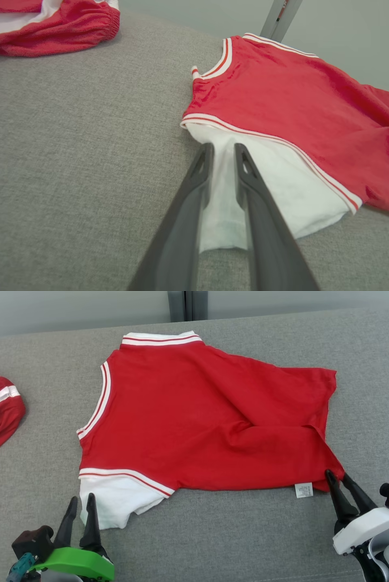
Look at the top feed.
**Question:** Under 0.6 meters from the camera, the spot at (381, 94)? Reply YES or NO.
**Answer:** YES

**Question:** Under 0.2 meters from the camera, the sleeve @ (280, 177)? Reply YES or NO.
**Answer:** YES

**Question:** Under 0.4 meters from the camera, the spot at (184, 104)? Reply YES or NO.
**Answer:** YES

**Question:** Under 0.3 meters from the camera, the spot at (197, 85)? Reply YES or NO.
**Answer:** YES

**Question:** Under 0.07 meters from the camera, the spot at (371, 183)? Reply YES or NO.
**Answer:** NO

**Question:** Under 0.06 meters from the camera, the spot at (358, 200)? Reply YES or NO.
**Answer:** NO

